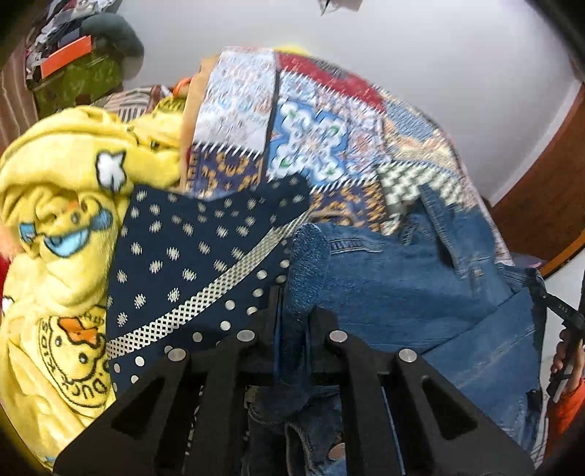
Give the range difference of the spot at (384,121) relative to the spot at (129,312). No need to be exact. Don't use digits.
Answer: Ten inches
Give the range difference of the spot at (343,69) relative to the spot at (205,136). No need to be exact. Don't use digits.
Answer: Six inches
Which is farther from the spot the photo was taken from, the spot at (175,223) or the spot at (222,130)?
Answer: The spot at (222,130)
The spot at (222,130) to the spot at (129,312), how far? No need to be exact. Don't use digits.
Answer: Nine inches
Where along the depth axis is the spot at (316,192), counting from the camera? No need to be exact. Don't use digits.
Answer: Twelve inches
